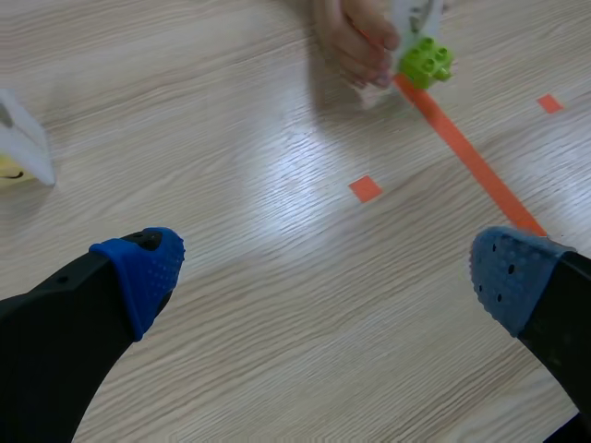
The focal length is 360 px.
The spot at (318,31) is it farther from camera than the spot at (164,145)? yes
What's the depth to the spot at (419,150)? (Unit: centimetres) about 31.8 cm
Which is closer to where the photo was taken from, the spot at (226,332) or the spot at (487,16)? the spot at (226,332)
